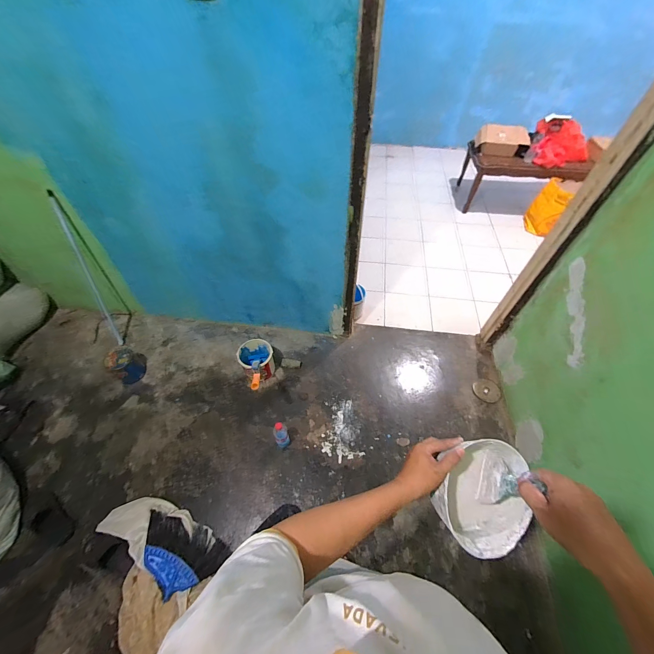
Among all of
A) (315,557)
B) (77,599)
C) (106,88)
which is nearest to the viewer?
(315,557)

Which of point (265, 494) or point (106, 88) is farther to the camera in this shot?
point (265, 494)

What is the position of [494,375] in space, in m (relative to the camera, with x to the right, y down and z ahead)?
(0.969, 0.282, 1.697)

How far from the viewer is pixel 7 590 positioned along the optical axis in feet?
4.100

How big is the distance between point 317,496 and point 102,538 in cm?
89.5

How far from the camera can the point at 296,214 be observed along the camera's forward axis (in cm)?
130.5

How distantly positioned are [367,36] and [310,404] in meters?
1.476

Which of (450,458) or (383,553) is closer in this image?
(450,458)

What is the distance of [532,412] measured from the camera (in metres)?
1.350

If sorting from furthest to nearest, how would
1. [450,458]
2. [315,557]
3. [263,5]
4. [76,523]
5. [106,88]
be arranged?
[76,523] → [106,88] → [263,5] → [450,458] → [315,557]

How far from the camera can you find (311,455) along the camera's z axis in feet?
4.737

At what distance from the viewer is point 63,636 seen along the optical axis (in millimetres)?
1088

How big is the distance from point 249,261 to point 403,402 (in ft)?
3.715

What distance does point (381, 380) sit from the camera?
1.693 m

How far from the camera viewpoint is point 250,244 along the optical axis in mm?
1466

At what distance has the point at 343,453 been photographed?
4.759 feet

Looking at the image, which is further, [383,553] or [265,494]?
[265,494]

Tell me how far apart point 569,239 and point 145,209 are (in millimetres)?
1848

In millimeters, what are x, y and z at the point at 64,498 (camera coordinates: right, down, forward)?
(-1220, 798, 1363)

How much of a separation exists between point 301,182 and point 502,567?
1729 millimetres

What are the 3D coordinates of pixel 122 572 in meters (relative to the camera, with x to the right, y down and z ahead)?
(-0.819, 0.985, 1.173)

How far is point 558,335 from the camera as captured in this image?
1224mm

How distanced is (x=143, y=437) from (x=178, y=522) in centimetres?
45.7
